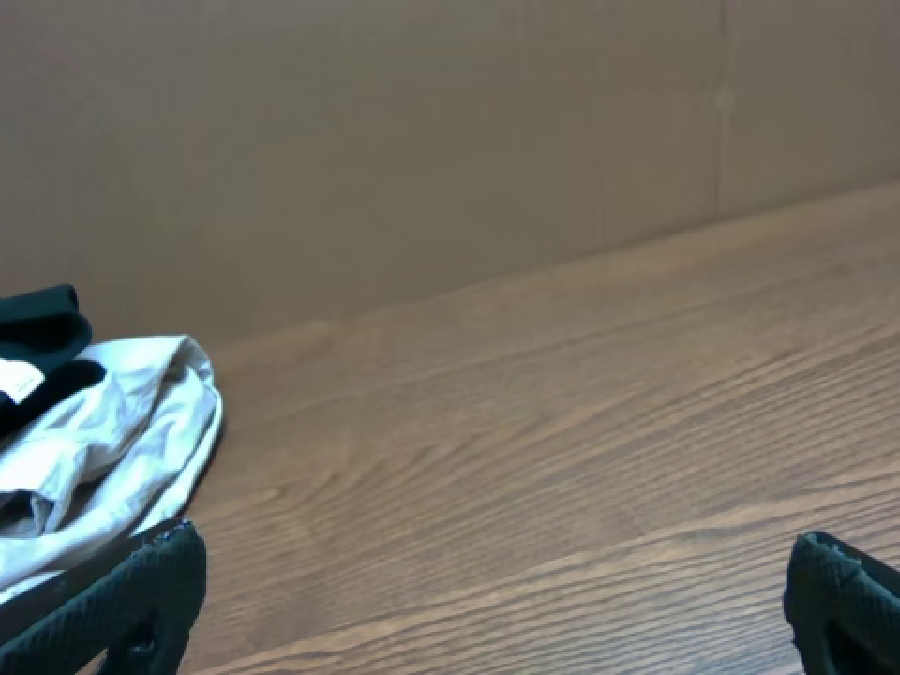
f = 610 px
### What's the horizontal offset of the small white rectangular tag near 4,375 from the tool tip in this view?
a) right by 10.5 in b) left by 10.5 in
b

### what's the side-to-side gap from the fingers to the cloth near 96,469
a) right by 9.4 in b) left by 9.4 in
b

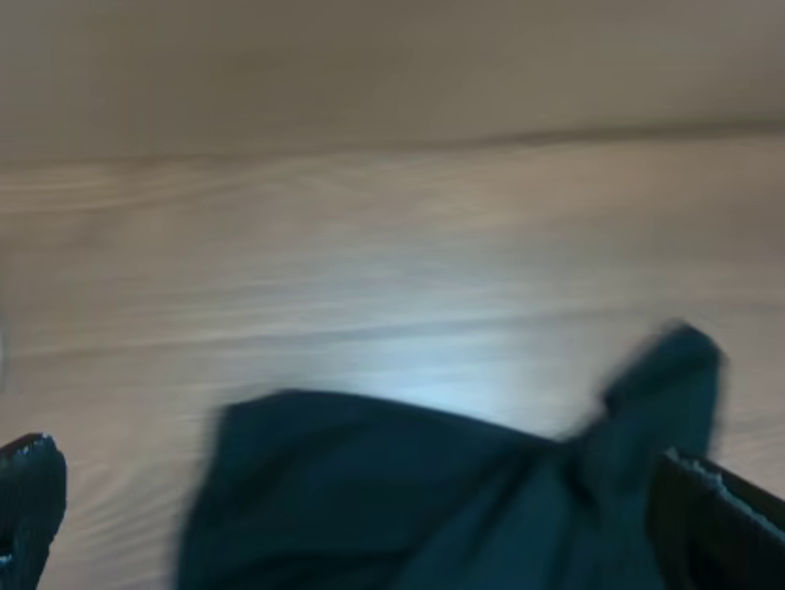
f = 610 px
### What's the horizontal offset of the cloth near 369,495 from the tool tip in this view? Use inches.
Right by 0.2 in.

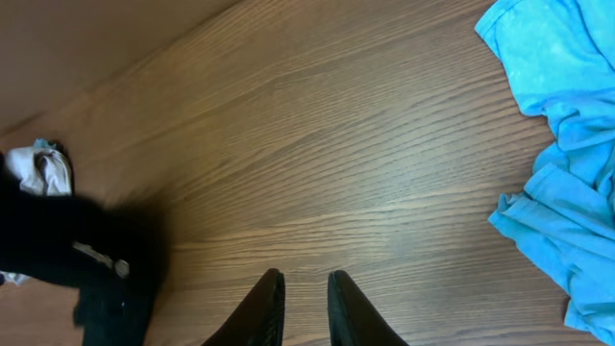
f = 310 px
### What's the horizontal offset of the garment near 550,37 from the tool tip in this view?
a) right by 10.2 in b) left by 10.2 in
a

